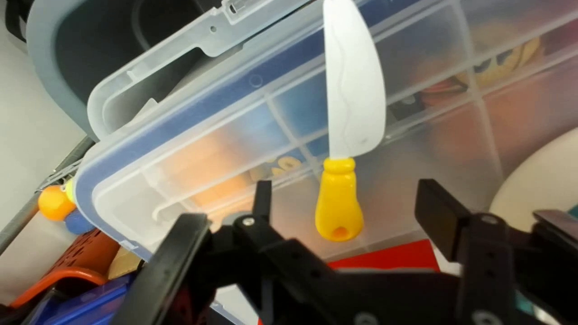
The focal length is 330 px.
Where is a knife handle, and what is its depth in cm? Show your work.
Pixel: (337, 211)
Opposite edges: (337, 160), (340, 241)
Apparent span = √((340 − 337)² + (241 − 160)²) = 81 px
Actual span ≈ 4.2 cm
Distance from the camera = focal length × actual span ÷ apparent span = 330 × 4.2 ÷ 81 = 17.1 cm
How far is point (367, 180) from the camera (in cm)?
18.9
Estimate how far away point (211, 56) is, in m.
0.213
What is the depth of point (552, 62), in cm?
14.8
